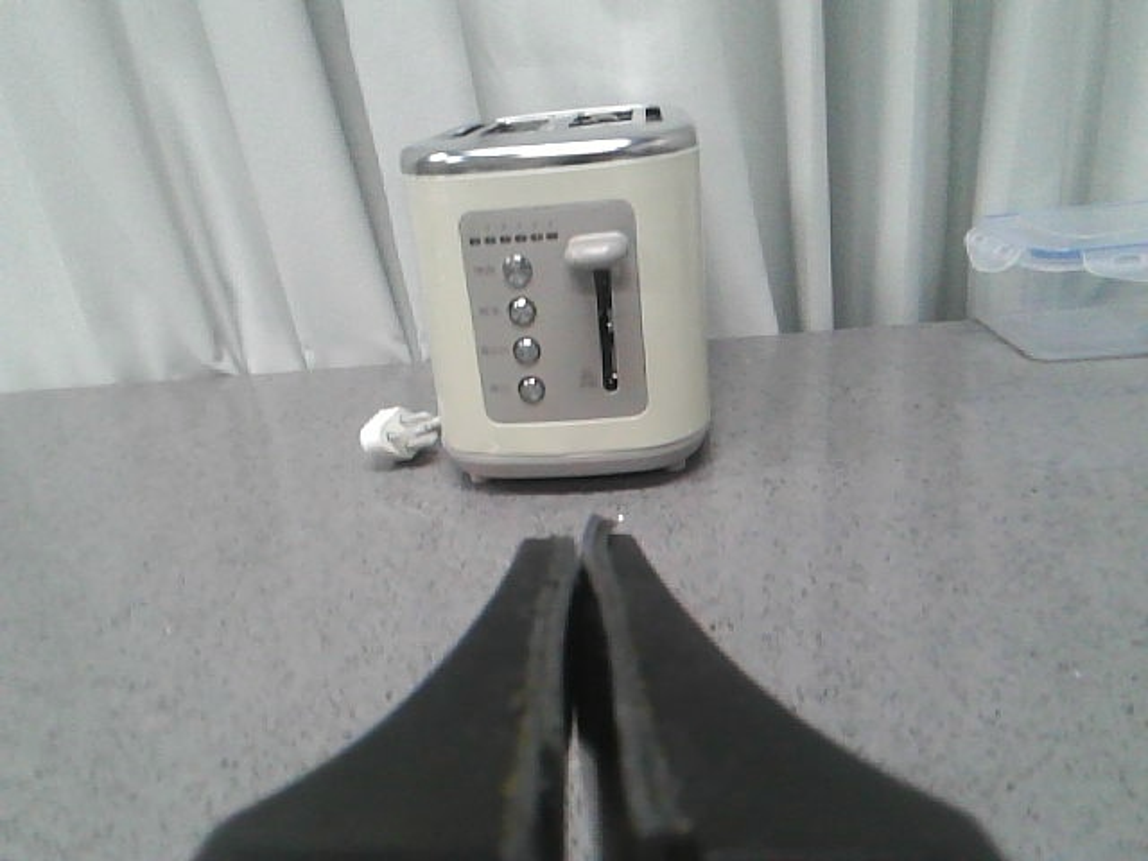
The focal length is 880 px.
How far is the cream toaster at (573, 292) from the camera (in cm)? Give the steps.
True size ≈ 13.9 cm
Edges: (425, 306), (702, 281)
Size in the image = √((702 - 425)² + (306 - 281)²) = 278 px
Depth = focal length × true size / size in the image = 880 × 13.9 / 278 = 44.0 cm
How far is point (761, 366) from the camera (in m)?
0.623
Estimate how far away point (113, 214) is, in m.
0.685
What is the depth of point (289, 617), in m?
0.386
